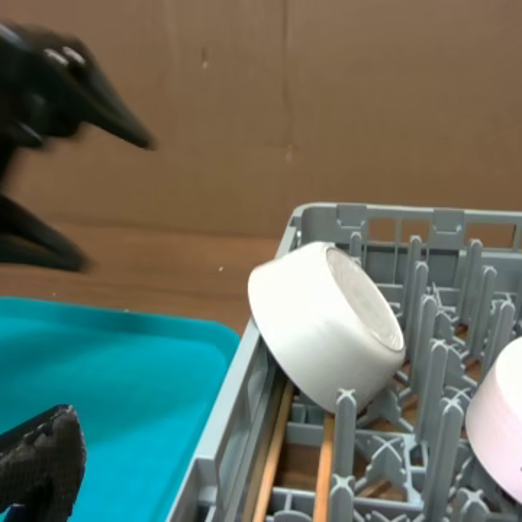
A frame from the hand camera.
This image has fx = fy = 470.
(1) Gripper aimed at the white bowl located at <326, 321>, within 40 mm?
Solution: No
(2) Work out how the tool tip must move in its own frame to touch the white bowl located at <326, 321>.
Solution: Right by 12 mm, then down by 72 mm, then forward by 157 mm
